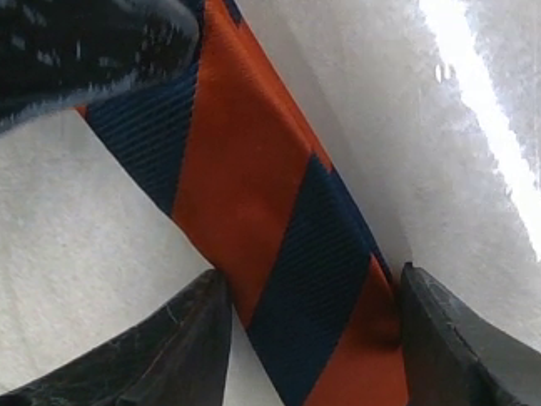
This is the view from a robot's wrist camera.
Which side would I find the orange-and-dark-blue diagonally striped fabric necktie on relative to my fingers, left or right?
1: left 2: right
1: left
